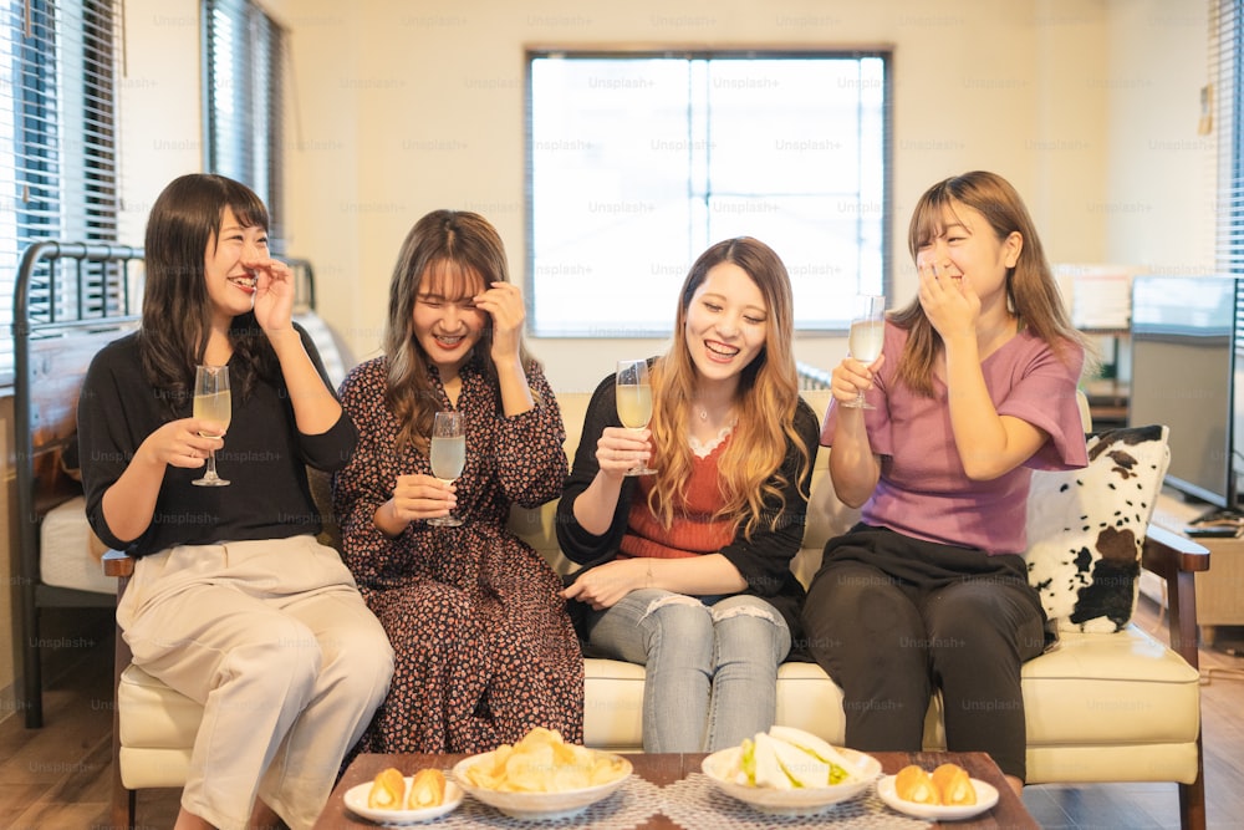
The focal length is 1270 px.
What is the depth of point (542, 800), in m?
1.538
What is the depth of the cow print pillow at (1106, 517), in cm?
245.3
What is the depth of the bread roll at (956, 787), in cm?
157.6
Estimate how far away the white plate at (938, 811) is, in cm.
154.4
